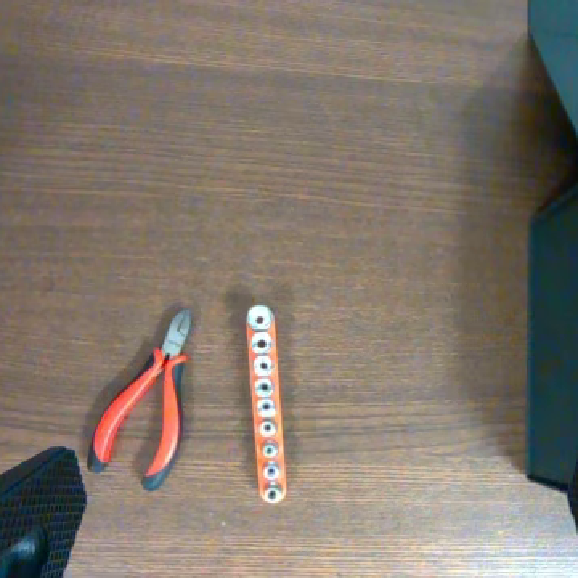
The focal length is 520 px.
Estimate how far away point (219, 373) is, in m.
0.34
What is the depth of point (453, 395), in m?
0.35
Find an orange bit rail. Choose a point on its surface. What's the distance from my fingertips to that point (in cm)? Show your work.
Where the fingertips would meet: at (325, 474), depth ≈ 9.5 cm
Orange bit rail: at (262, 347), depth ≈ 33.3 cm
Forward = object depth − fingertip depth = 33.3 − 9.5 = 23.8 cm
Right of the fingertips ≈ -4.3 cm
Down from the fingertips ≈ 0.3 cm
Distance = √(forward² + right² + down²) = √(23.8² + (-4.3)² + 0.3²) = 24.2 cm
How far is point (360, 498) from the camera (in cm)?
33.0
